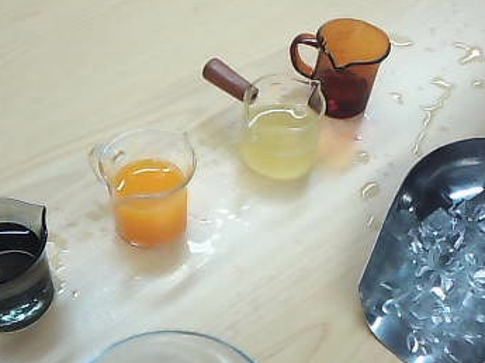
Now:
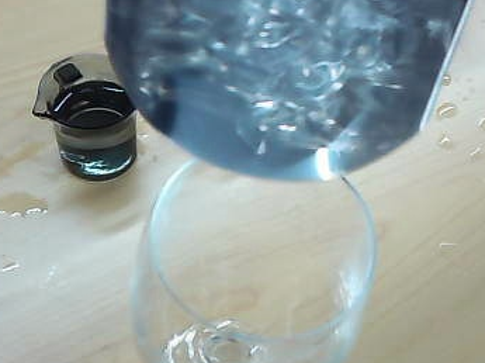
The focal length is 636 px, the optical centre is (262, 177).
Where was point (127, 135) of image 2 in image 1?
[38, 276]
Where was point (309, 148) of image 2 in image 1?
moved
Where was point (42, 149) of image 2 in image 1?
out of view
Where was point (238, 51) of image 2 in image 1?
moved
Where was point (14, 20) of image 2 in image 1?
out of view
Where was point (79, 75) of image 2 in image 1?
out of view
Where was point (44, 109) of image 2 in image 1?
out of view
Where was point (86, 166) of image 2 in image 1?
out of view
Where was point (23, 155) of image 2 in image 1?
out of view
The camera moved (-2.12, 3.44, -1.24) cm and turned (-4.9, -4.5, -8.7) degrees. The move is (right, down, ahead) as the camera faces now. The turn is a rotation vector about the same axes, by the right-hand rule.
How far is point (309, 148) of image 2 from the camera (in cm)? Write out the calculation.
Match in image 1: it moved, so can't triangulate
Estimated depth ≈ 18.2 cm
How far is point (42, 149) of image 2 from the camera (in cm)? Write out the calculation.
Match in image 1: out of view, so can't triangulate
Estimated depth ≈ 42.2 cm
